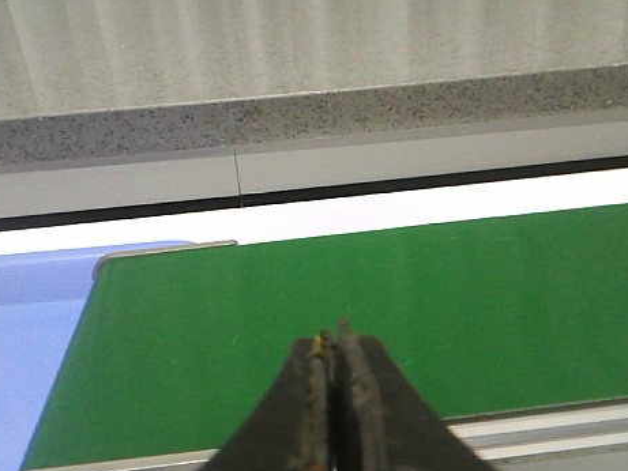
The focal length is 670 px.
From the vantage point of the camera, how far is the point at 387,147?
554mm

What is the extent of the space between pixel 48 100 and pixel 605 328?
0.455 metres

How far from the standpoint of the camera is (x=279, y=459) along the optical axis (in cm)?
7.4

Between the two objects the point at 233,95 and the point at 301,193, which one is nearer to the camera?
the point at 233,95

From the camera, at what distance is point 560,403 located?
24.9 centimetres

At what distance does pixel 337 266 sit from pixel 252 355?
3.01 inches

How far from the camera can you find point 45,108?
0.533m

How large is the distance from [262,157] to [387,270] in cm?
24.1

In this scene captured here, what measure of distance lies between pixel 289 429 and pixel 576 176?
1.759 ft

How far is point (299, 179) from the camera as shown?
562mm

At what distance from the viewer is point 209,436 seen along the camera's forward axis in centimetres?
24.8

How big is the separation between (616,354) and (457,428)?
7.7cm

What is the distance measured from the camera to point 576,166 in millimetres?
577

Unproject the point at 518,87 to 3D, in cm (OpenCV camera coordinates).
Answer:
(16.3, -11.8, 53.3)

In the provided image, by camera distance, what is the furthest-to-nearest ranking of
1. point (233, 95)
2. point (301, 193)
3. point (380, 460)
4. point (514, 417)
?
point (301, 193), point (233, 95), point (514, 417), point (380, 460)

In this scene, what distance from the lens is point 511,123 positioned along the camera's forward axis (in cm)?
54.9

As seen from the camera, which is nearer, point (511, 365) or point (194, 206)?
point (511, 365)

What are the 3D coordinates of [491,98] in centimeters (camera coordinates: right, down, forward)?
(14.2, -11.0, 53.6)

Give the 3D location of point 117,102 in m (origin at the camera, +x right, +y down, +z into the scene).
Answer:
(-0.154, -0.104, 0.533)

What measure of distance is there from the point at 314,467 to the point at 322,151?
0.486 m

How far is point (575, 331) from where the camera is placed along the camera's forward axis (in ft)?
0.929

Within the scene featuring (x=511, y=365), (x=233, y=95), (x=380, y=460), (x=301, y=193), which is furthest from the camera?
(x=301, y=193)

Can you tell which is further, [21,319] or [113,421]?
[21,319]
